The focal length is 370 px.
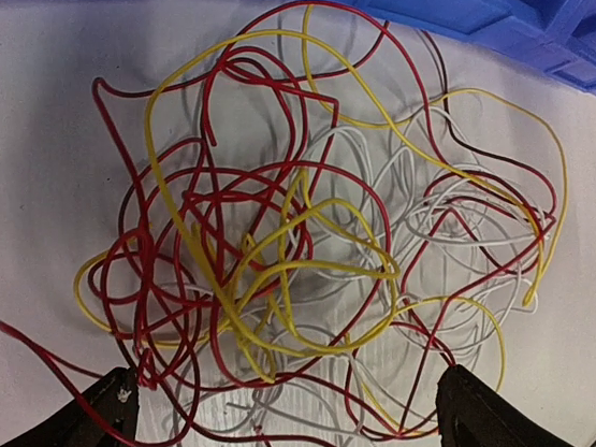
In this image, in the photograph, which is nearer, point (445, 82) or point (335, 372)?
point (335, 372)

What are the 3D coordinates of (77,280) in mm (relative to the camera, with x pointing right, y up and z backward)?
(-81, -22, -117)

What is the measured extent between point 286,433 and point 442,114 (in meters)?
0.178

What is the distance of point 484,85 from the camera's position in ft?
0.650

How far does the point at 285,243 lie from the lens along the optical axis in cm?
14.4

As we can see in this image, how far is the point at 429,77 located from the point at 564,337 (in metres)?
0.230

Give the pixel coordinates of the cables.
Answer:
(309, 265)

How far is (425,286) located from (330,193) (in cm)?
7.0

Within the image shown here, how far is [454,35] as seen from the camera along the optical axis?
15.8 centimetres

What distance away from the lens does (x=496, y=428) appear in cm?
6.4

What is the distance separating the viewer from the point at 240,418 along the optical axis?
0.139 metres

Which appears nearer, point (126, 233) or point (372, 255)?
point (126, 233)

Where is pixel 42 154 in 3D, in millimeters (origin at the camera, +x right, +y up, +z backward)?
(-96, 25, -113)

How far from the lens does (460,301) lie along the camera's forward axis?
183mm

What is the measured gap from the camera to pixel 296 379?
14.9 centimetres

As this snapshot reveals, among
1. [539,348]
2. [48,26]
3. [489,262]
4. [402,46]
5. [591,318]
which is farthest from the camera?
[591,318]

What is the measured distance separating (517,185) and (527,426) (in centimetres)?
18.4

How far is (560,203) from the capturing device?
22.8 centimetres
